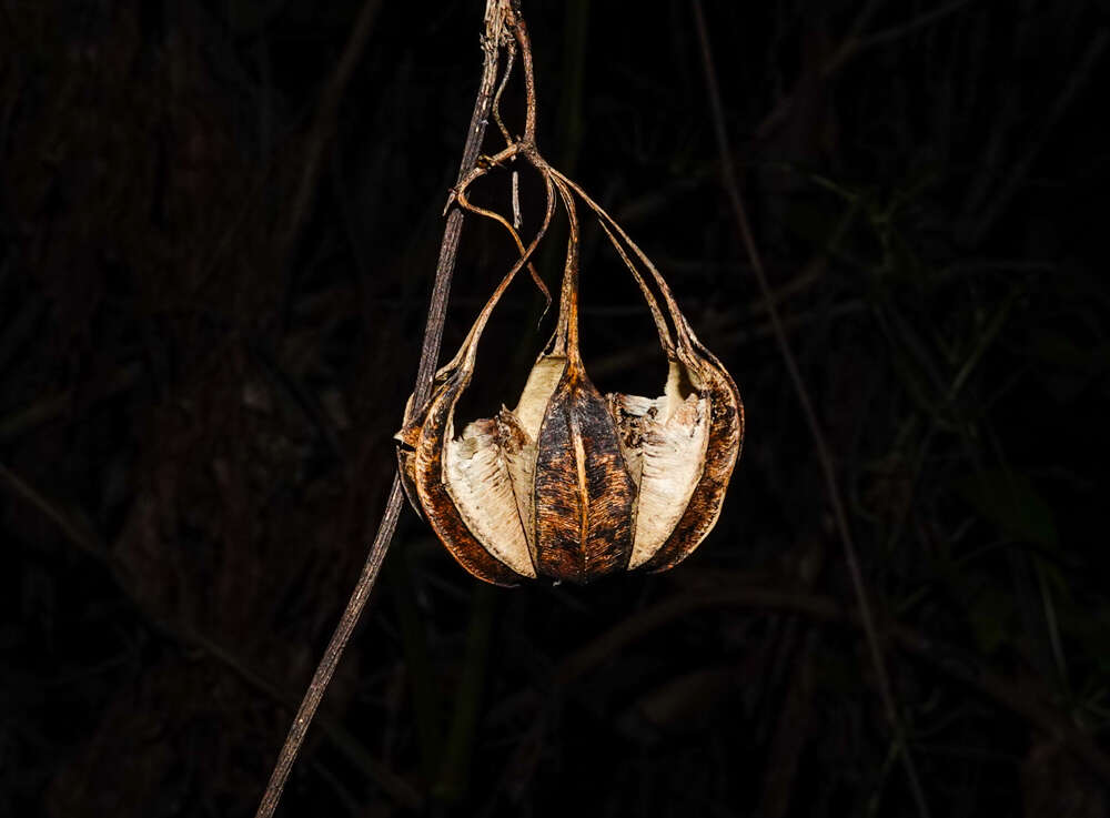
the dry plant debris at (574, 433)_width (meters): 0.04
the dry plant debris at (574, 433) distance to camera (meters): 0.21
